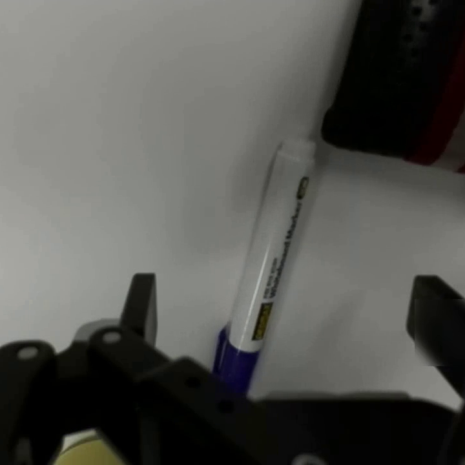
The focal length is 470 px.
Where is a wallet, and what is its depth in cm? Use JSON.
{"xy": [459, 83], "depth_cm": 15.2}
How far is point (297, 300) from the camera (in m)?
0.218
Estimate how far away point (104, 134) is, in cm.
18.8
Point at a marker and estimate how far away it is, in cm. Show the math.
Location: (268, 258)
Edge pixels: (246, 258), (283, 269)
Span in the image = sqrt((283 - 246)**2 + (269 - 258)**2) = 39 px
Actual span ~ 1.7 cm
Distance = focal length * actual span / span in the image = 470 * 1.7 / 39 = 20.5 cm
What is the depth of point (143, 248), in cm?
20.8
